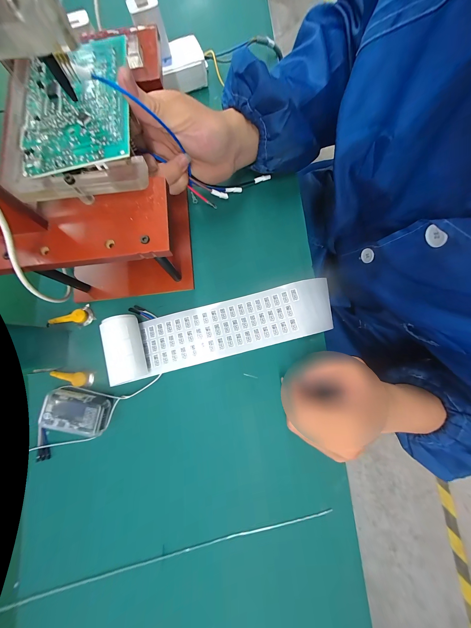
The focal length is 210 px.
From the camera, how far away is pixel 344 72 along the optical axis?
0.249m

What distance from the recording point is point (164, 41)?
27.9 centimetres

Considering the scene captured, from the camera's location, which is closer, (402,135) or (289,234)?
(402,135)

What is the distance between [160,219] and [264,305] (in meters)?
0.145

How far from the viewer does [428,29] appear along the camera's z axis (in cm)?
15.7

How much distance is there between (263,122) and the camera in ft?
0.726

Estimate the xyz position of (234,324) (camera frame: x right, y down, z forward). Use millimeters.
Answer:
(-1, 12, 256)

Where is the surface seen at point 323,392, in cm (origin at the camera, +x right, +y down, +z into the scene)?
(8.1, 7.2, 19.4)

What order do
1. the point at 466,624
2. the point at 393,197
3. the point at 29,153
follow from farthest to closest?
1. the point at 466,624
2. the point at 393,197
3. the point at 29,153

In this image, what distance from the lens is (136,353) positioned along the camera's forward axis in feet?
0.733

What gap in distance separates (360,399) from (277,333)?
10.2cm

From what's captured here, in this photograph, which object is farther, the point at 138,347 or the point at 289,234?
the point at 289,234

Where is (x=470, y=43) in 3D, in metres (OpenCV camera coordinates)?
(0.147, -0.170, 0.133)

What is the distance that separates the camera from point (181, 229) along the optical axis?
275 mm

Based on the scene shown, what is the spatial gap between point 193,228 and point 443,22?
253 mm

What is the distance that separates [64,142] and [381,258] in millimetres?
339

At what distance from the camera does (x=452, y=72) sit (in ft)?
0.475

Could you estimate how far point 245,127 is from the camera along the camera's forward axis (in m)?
0.229

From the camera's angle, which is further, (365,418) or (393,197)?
(393,197)

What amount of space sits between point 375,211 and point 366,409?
225mm

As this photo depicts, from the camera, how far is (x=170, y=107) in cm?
18.7

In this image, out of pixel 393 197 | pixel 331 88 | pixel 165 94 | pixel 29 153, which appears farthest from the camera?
pixel 331 88

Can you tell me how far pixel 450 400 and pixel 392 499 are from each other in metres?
1.028
